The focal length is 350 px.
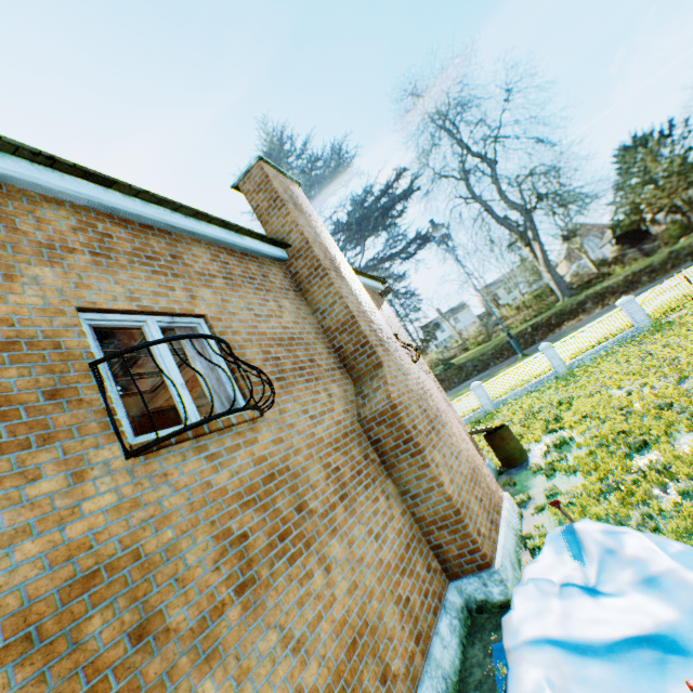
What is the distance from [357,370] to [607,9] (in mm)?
69620

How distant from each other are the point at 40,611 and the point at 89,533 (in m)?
0.56

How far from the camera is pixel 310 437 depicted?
5.69 meters

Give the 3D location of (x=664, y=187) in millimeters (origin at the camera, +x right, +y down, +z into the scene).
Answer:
(49499, -24708, 53969)

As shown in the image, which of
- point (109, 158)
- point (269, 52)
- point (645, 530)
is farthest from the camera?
point (109, 158)

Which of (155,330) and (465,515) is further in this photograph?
(465,515)

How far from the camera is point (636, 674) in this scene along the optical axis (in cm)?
270

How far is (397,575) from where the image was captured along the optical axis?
18.0 ft

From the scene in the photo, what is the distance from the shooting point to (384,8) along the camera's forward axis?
5484 centimetres

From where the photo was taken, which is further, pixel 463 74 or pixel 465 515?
pixel 463 74

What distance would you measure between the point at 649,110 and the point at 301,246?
69.5 meters

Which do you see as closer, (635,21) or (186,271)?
(186,271)

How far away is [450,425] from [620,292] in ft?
238

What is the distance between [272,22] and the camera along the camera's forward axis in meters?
57.0

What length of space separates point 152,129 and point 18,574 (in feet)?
268

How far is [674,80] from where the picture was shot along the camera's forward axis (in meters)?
47.3

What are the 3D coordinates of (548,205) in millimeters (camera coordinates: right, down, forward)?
(37628, -26329, 64562)

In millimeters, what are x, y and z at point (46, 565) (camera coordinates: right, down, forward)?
(-2237, 1633, 2580)

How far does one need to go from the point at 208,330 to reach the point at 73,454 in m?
2.59

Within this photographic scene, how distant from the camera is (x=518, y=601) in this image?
12.0 ft

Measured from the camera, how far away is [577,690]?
2598mm

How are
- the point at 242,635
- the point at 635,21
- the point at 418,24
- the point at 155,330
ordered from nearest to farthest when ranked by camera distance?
the point at 242,635, the point at 155,330, the point at 635,21, the point at 418,24

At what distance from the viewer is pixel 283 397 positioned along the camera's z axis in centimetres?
580
